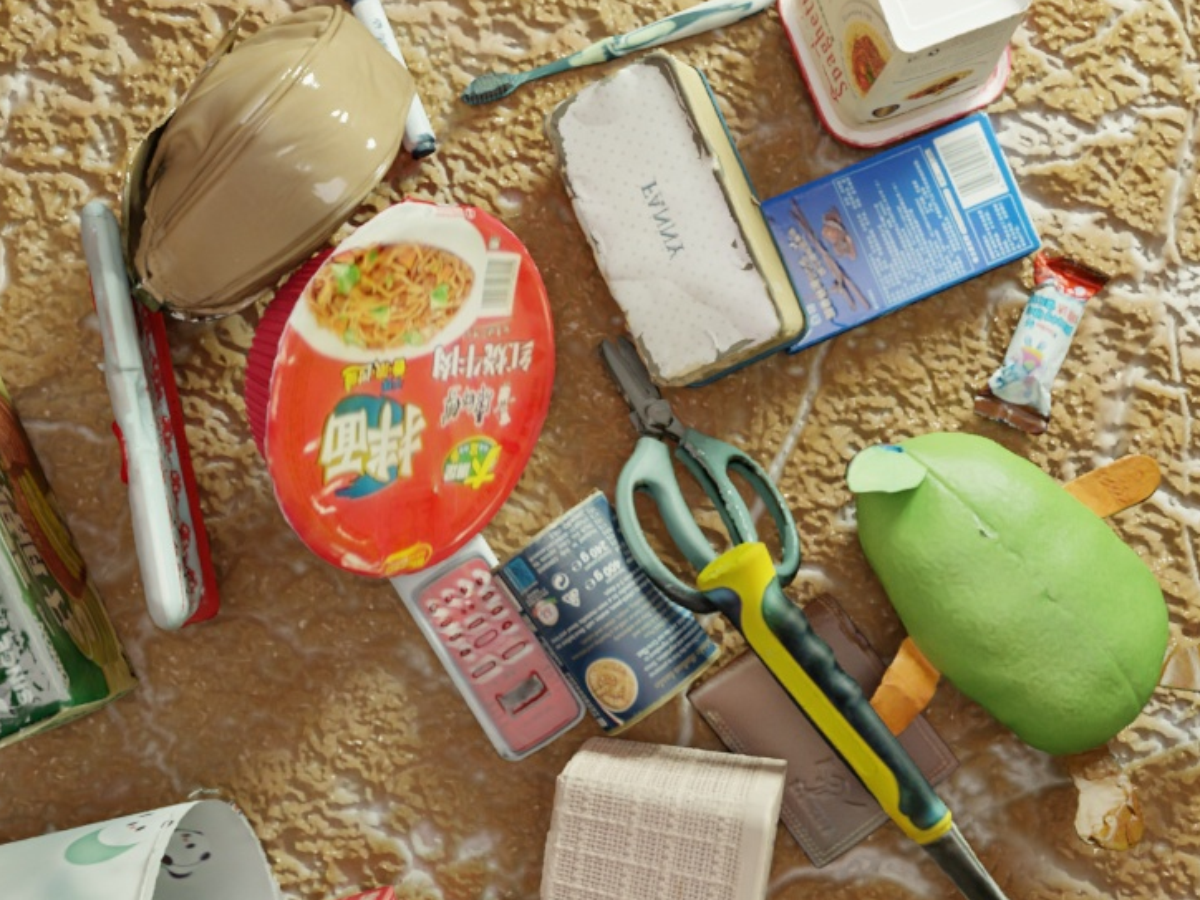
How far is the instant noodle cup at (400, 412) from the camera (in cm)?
77.5
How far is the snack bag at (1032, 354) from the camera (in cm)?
86.3
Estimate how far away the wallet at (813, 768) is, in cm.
83.8
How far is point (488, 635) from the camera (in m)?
0.820
